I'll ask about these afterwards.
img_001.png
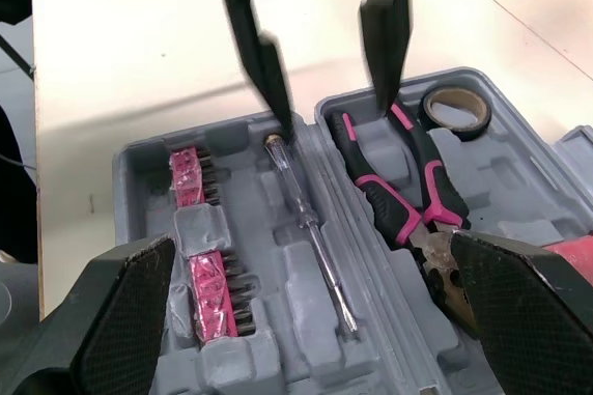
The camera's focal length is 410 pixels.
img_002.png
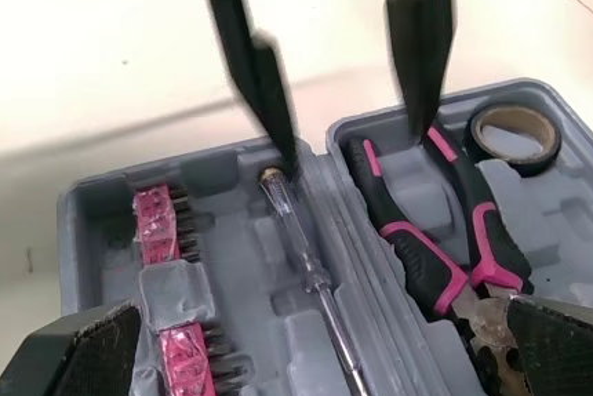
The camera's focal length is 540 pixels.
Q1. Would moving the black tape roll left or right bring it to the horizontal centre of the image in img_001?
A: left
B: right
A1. A

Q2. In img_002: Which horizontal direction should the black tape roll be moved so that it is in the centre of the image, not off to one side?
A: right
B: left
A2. B

